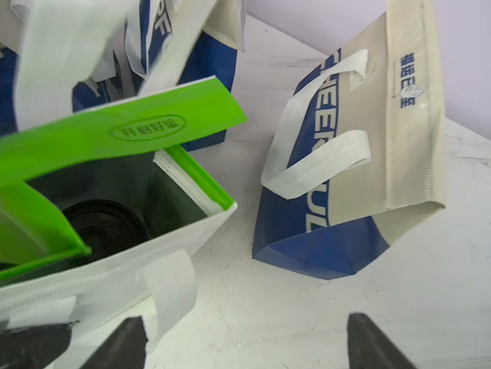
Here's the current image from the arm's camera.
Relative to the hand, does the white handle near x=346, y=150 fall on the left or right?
right
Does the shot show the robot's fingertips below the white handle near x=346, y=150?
yes
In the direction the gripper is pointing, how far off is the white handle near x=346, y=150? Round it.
6 in
